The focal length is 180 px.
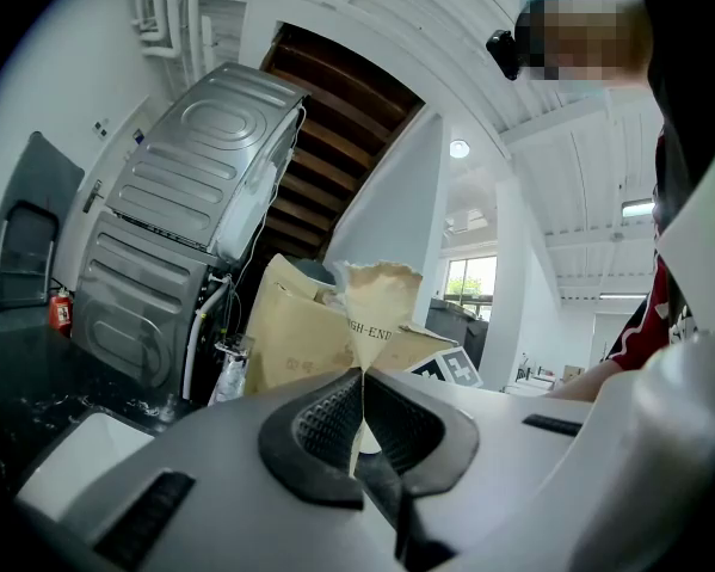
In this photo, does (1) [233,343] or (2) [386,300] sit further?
(1) [233,343]

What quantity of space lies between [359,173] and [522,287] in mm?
1719

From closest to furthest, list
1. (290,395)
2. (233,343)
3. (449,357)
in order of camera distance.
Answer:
1. (290,395)
2. (449,357)
3. (233,343)

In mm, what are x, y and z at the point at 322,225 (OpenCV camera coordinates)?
(-400, -705, 2003)

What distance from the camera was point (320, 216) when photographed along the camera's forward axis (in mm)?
1979

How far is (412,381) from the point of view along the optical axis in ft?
0.28

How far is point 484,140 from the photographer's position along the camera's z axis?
41.34 inches

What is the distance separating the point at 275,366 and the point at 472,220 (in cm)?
291.1

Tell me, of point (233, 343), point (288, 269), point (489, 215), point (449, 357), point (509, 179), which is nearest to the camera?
point (449, 357)

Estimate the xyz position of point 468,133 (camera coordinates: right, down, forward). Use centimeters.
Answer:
(89.9, -123.0, 105.1)

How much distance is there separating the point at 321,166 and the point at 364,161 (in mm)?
406

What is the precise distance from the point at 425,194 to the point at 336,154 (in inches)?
39.12

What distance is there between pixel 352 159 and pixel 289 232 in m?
1.10

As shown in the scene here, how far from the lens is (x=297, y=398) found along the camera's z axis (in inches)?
2.78

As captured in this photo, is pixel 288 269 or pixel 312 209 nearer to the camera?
pixel 288 269

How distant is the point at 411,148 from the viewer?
1.30 m

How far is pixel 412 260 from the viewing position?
0.91m

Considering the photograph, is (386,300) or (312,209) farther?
(312,209)

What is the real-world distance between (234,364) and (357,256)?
52.62 inches

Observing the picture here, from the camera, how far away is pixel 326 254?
2.36 m

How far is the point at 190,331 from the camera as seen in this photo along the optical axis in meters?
0.44

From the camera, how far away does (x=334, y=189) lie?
172.0 centimetres

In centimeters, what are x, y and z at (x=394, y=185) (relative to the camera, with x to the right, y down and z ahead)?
(30.6, -82.9, 135.9)
